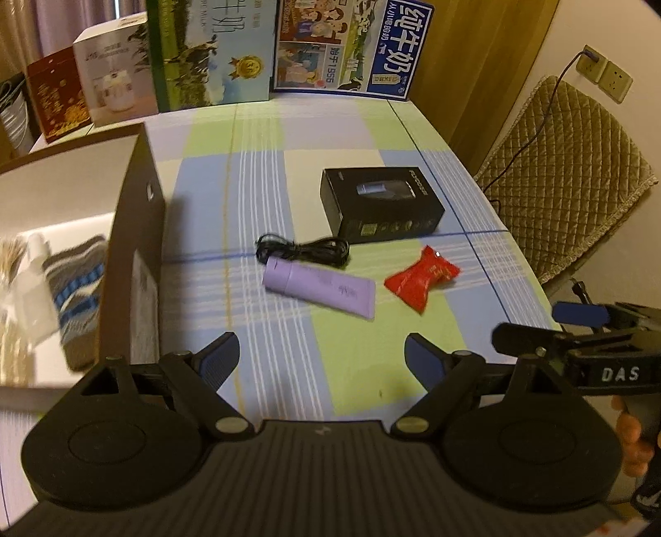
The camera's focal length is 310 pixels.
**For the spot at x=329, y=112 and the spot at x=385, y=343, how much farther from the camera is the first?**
Around 8.6 in, I think.

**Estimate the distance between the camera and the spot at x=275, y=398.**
9.3 in.

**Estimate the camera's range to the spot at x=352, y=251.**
Somewhere near 13.2 in.

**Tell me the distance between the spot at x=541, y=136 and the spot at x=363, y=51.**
It's about 21.5 in.

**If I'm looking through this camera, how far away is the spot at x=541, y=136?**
24.9 in, roughly.

